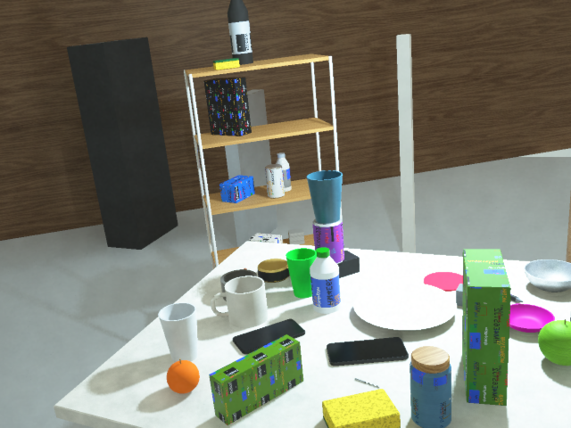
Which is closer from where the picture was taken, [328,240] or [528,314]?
[528,314]

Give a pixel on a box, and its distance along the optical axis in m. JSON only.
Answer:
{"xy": [256, 379], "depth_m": 0.995}

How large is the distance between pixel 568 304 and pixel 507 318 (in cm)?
43.1

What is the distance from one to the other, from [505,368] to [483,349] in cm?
4.8

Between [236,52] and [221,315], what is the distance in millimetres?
1157

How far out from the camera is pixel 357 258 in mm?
1485

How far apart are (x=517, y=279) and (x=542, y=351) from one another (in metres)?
0.35

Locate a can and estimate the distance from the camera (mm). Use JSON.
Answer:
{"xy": [273, 270], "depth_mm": 1473}

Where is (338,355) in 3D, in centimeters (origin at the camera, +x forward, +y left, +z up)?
(113.3, -10.3, -27.7)

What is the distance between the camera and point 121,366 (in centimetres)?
117.2

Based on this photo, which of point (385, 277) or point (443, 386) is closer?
point (443, 386)

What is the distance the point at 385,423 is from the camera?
91.9 centimetres

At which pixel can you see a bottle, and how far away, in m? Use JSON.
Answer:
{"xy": [325, 283], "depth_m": 1.284}

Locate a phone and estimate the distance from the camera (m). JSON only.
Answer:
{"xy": [267, 335], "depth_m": 1.224}

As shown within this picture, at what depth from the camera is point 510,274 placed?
141.9 cm

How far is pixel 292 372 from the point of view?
1050 mm

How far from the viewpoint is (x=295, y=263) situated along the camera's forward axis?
4.433 feet

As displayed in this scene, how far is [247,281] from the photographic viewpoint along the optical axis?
1.33 m

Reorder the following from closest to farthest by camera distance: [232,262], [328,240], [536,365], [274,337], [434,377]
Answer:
[434,377]
[536,365]
[274,337]
[328,240]
[232,262]

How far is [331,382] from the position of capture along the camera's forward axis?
3.501ft

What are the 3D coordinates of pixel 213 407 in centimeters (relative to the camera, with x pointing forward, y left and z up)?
(102.1, 12.9, -34.7)
